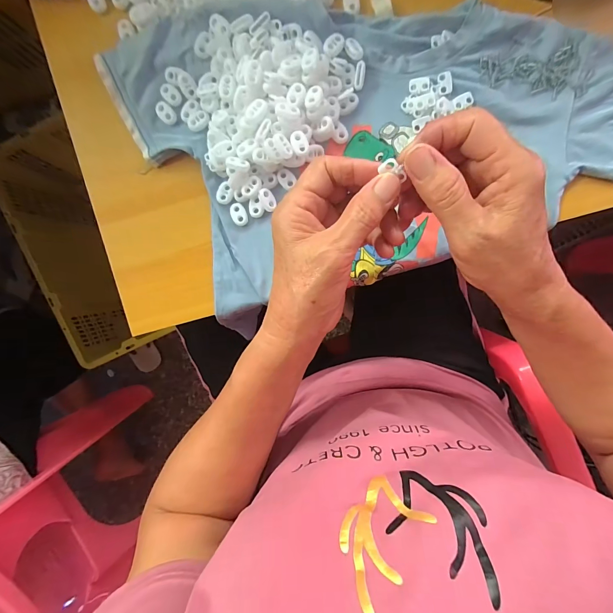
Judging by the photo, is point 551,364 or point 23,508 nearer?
point 551,364

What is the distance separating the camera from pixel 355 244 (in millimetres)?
192

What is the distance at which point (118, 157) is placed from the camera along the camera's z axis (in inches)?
13.19

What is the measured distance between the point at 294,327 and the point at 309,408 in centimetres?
17.1

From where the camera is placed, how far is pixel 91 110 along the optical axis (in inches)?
12.67

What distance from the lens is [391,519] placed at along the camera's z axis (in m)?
0.179

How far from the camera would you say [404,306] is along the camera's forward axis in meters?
0.511

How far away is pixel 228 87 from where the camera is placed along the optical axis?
11.13 inches

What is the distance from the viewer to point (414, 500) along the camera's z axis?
0.185 m

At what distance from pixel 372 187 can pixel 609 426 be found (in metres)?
0.286

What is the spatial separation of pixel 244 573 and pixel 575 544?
16.5 centimetres

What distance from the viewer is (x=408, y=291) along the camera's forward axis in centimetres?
51.0

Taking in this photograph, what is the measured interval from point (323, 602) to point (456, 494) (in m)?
0.090

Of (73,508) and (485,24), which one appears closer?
(485,24)

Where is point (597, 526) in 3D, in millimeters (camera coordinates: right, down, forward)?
(143, 108, 153)

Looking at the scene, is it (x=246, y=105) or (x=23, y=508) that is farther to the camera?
(x=23, y=508)

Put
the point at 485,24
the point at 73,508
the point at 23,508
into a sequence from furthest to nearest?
the point at 73,508 > the point at 23,508 > the point at 485,24

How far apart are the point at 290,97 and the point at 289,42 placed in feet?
0.161

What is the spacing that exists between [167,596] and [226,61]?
41.4 cm

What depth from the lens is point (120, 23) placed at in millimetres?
299

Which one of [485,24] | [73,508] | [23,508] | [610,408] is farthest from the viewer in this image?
[73,508]

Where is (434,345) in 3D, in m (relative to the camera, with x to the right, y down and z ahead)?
(0.201, 0.062, 0.489)

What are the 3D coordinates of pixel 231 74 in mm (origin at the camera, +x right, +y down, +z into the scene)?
(-68, -211, 284)
